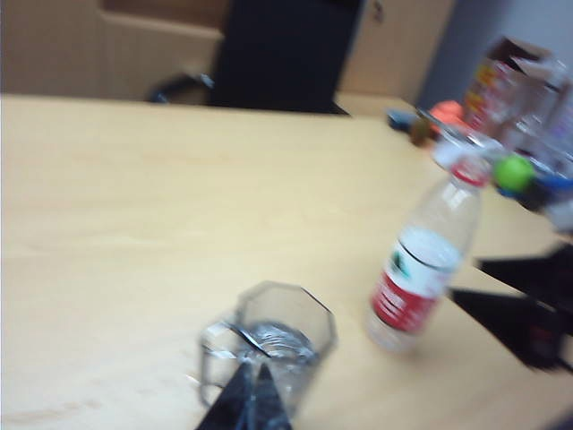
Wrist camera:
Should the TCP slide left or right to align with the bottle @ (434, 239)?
right
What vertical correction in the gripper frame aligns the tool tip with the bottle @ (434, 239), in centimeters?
down 13.6
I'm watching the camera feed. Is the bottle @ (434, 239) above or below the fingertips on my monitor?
above
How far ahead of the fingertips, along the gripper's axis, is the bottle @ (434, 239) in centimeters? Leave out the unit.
27.8
